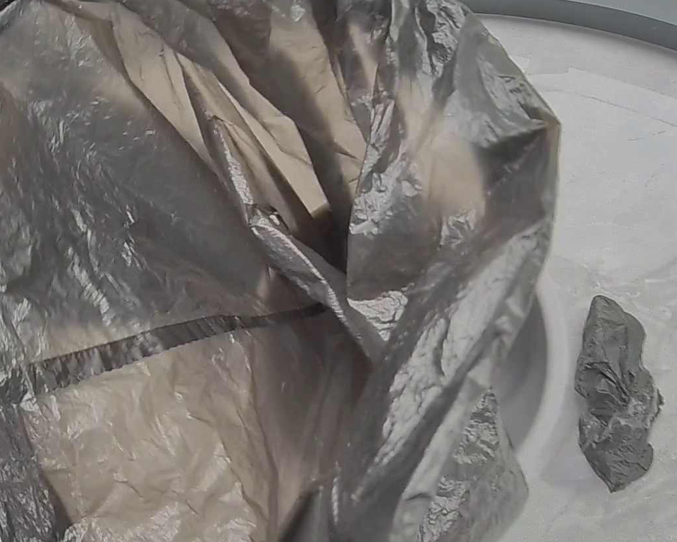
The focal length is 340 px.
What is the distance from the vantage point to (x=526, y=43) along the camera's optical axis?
416 mm

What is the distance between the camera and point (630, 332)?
27.0 cm

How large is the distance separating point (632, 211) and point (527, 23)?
0.321 meters

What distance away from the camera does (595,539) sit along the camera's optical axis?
0.273 m

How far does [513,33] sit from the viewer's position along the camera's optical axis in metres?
0.428

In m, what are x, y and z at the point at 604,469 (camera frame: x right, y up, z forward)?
(0.251, -0.179, 0.239)

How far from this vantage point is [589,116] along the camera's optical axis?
0.361m

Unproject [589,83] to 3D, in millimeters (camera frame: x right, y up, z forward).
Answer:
(330, 252, 363)

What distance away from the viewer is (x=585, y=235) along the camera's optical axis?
35.1cm

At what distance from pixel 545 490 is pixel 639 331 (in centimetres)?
21.2

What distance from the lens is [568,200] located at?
366 mm

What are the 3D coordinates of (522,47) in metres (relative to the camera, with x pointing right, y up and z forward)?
(0.267, 0.330, 0.418)

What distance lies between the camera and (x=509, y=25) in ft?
1.417

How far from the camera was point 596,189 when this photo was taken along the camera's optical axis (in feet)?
1.145

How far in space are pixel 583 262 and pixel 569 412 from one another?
172 mm
